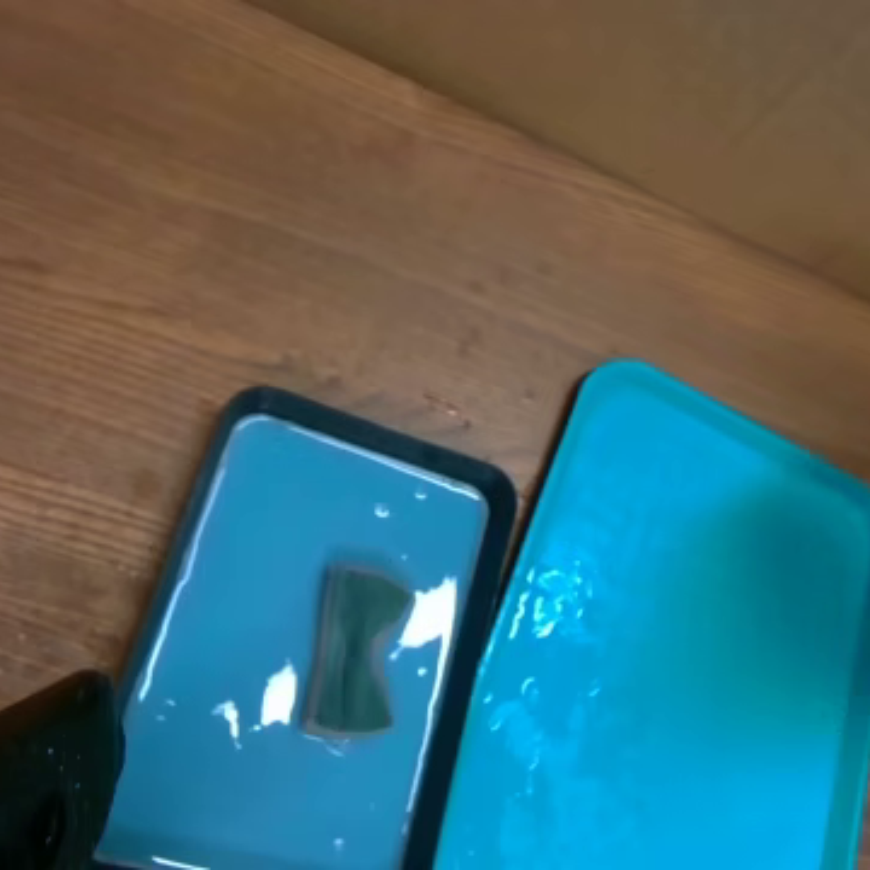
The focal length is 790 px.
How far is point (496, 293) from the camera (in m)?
0.585
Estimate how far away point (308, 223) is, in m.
0.546
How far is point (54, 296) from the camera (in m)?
0.472
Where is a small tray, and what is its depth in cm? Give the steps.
Location: (325, 494)
Edge pixels: (149, 616), (468, 697)
Apparent size = √((468 − 149)² + (697 − 616)²) = 329 px
Actual size ≈ 19.3 cm
Depth = focal length × actual size ÷ apparent size = 790 × 19.3 ÷ 329 = 46.3 cm
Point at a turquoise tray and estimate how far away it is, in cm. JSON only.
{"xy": [670, 728], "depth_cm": 53.5}
